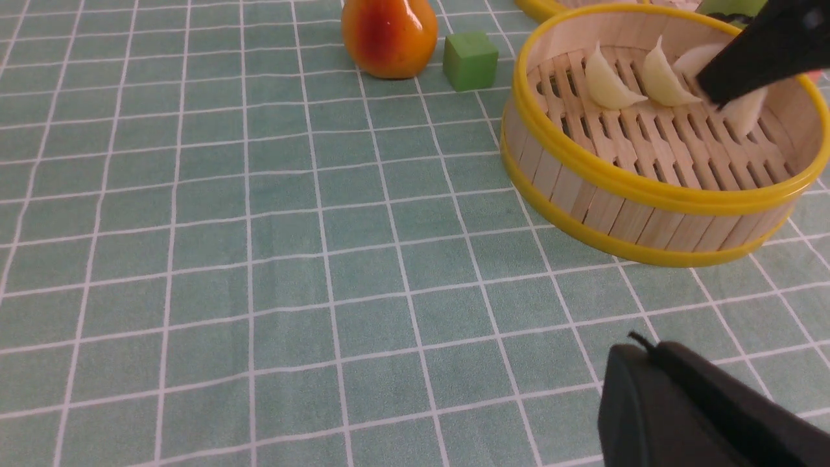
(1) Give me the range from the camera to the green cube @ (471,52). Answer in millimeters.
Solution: 481 millimeters
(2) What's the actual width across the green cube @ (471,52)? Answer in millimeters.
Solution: 47 millimeters
